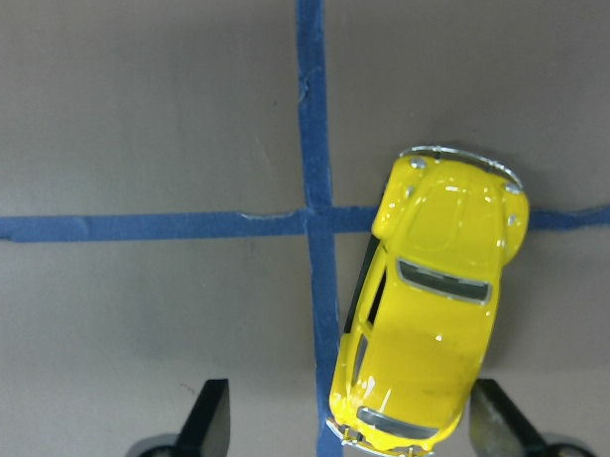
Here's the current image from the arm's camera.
### Depth check: which is nearer the camera, pixel [428, 215] or pixel [65, 293]?
A: pixel [65, 293]
B: pixel [428, 215]
B

### Depth check: which is nearer the camera, pixel [602, 9] or pixel [22, 391]?
A: pixel [602, 9]
B: pixel [22, 391]
A

### Camera distance of pixel [456, 146]?
A: 74.2 cm
B: 16.7 cm
C: 35.2 cm
B

